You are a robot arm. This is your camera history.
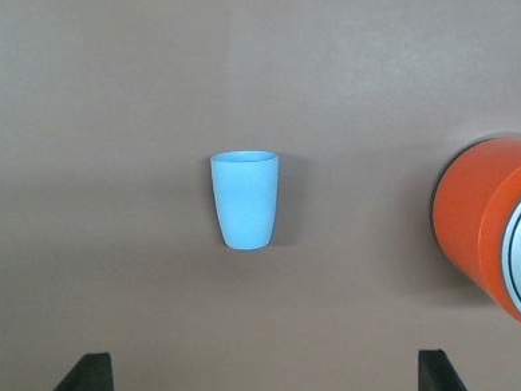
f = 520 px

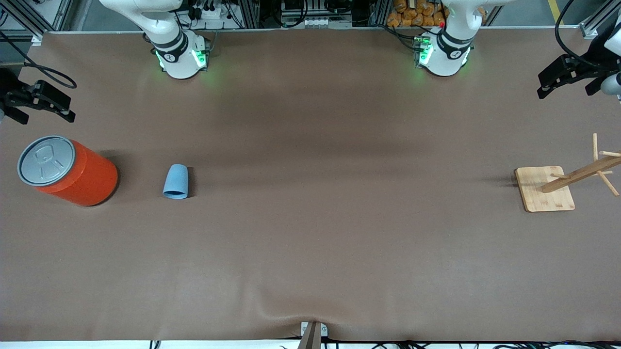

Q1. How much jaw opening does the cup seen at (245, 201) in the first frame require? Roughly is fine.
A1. 7 centimeters

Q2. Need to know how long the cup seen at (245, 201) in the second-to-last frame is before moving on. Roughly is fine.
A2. 12 centimeters

